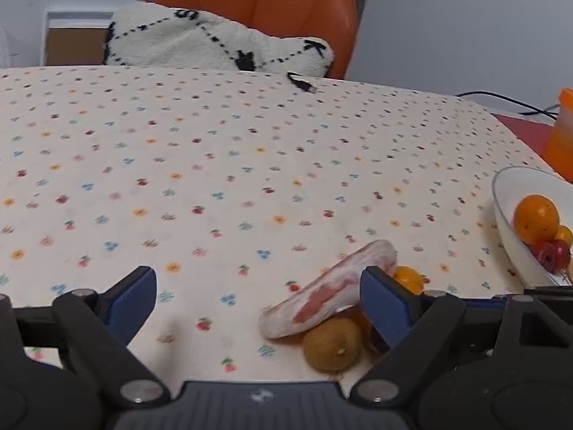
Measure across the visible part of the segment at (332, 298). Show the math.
True size ≈ 1.9 cm
Opposite edges: (318, 276), (341, 311)
Apparent size = √((341 - 318)² + (311 - 276)²) = 42 px
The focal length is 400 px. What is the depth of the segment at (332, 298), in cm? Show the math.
Depth = focal length × true size / apparent size = 400 × 1.9 / 42 = 18.1 cm
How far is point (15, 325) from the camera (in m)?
0.076
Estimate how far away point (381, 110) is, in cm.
46.7
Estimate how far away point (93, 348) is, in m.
0.070
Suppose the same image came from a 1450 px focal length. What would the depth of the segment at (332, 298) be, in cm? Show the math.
Depth = focal length × true size / apparent size = 1450 × 1.9 / 42 = 65.6 cm
